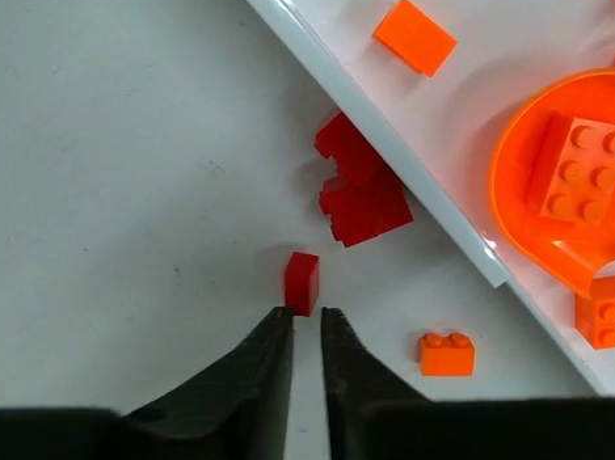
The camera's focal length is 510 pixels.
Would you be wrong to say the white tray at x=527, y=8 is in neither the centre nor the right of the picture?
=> yes
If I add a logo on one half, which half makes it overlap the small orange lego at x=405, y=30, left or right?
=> right
